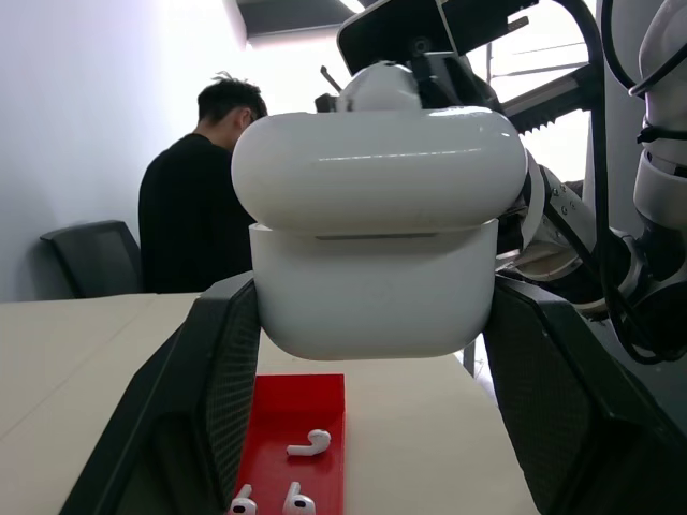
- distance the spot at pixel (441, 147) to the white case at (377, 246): 2 cm.
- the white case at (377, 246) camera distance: 8 cm.
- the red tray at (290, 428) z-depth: 33 cm.
